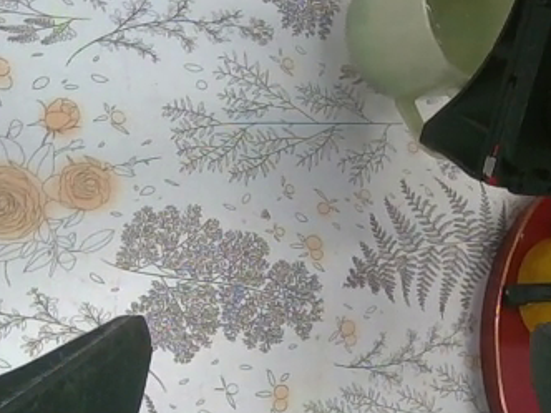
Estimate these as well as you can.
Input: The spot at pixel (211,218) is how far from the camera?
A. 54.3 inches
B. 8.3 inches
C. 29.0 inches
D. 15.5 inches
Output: D
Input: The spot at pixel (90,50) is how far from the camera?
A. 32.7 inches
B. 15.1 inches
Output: B
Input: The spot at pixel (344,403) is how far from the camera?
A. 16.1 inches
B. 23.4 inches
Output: A
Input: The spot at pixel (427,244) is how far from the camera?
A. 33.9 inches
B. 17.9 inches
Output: B
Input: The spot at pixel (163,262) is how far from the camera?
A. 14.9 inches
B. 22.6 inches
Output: A
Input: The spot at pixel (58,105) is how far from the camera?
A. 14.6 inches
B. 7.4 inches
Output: A
